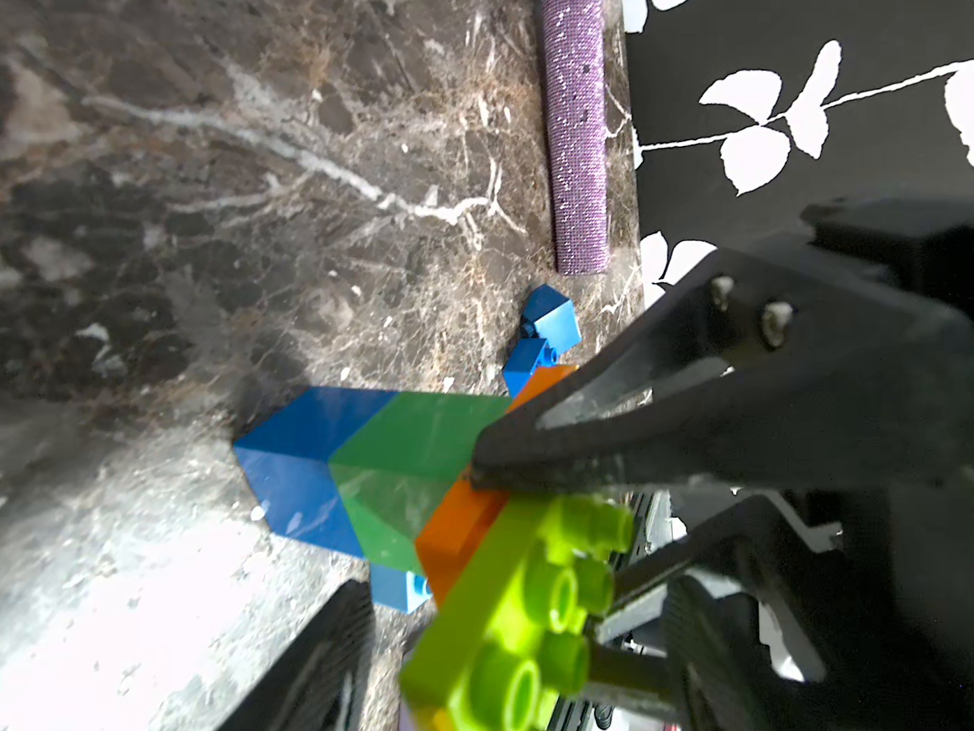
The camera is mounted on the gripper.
How big is the gap between the gripper tips and the toy block at pixel <410, 444>?
4.1 centimetres
